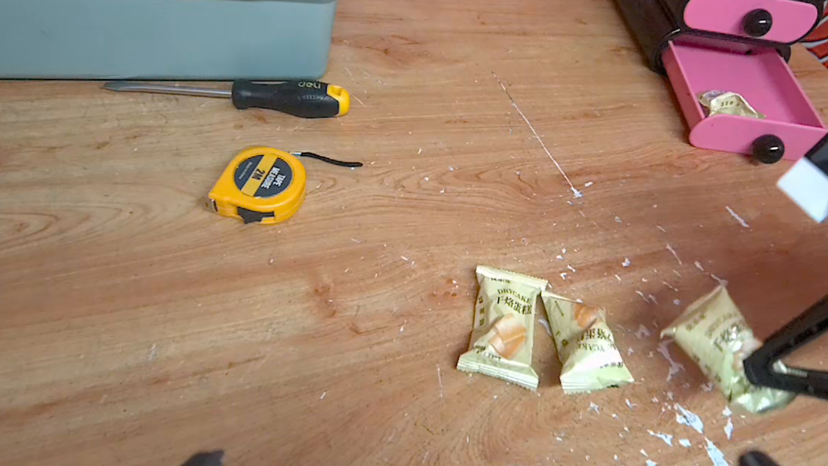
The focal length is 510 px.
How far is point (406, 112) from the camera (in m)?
0.489
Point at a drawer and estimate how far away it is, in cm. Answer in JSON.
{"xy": [722, 9], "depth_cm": 58.1}
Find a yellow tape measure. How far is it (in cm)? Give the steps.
Location: (260, 188)
Edges: (224, 173), (302, 199)
Apparent size = √((302 - 224)² + (199 - 173)²) = 82 px
Physical size ≈ 5.9 cm
Distance from the camera = focal length · physical size / apparent size = 510 · 5.9 / 82 = 36.7 cm
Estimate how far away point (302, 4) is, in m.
0.406
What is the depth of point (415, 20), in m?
0.592
